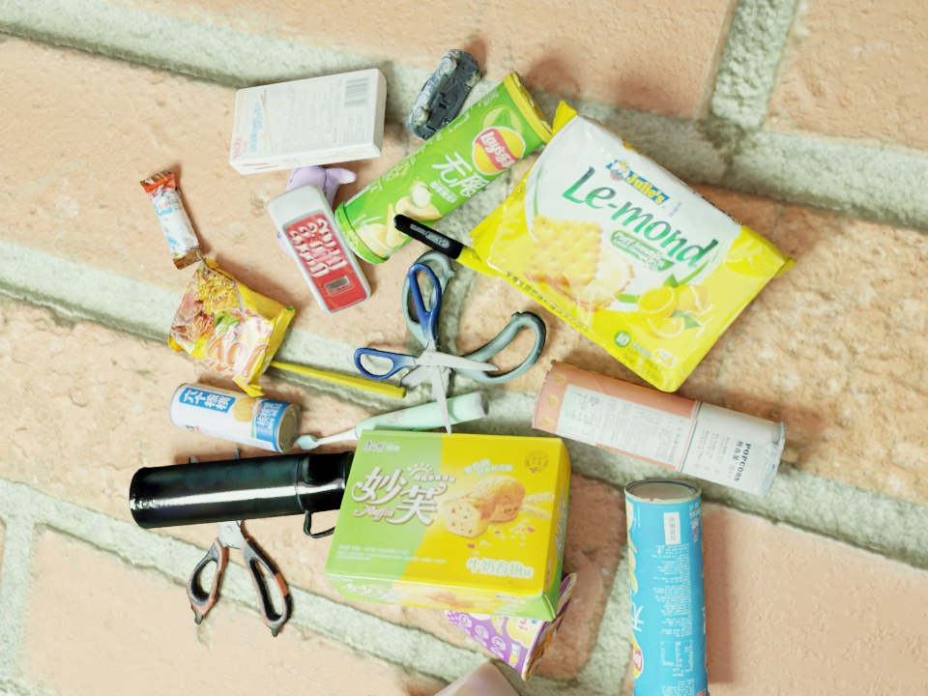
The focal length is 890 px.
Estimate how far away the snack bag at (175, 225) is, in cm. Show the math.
Edges: (155, 174), (193, 263)
Physical span across the line of sight ≈ 10.5 cm
Span in pixels = √((193 − 155)² + (263 − 174)²) = 97 px
Distance from the camera = focal length × physical span / span in pixels = 890 × 10.5 / 97 = 96.3 cm
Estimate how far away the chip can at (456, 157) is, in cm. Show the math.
Edges: (350, 247), (536, 103)
Physical span across the line of sight ≈ 22.2 cm
Span in pixels = √((536 − 350)² + (247 − 103)²) = 235 px
Distance from the camera = focal length × physical span / span in pixels = 890 × 22.2 / 235 = 84.1 cm
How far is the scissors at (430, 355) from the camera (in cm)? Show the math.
Edges: (353, 356), (452, 424)
Physical span across the line of sight ≈ 11.8 cm
Span in pixels = √((452 − 353)² + (424 − 356)²) = 120 px
Distance from the camera = focal length × physical span / span in pixels = 890 × 11.8 / 120 = 87.5 cm
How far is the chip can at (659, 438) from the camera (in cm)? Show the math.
Edges: (540, 389), (780, 462)
Physical span across the line of sight ≈ 22.9 cm
Span in pixels = √((780 − 540)² + (462 − 389)²) = 251 px
Distance from the camera = focal length × physical span / span in pixels = 890 × 22.9 / 251 = 81.2 cm
